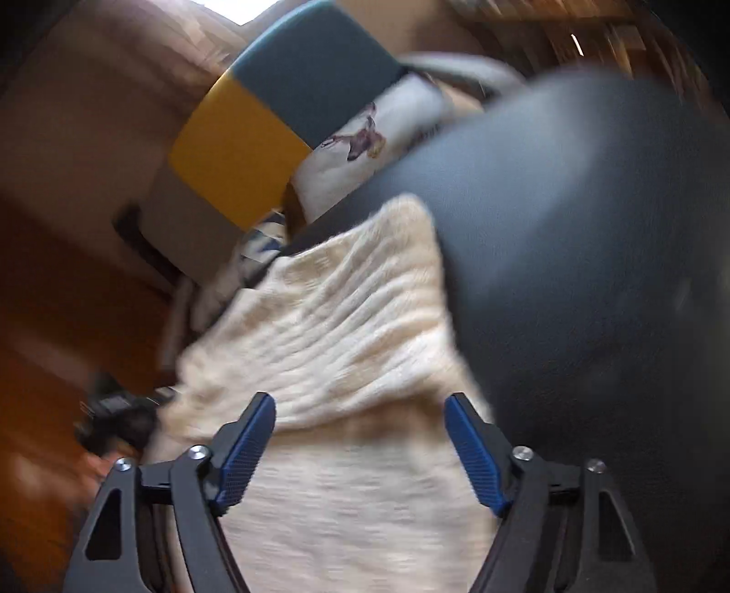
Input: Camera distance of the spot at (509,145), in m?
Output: approximately 0.196 metres
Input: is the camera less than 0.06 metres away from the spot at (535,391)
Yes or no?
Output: no
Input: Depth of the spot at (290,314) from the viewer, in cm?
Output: approximately 26.6 centimetres
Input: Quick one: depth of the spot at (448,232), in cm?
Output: approximately 20.9 centimetres
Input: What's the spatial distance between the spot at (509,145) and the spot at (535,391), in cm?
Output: approximately 21.1 centimetres
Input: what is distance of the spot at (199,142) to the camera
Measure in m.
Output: approximately 0.642 metres
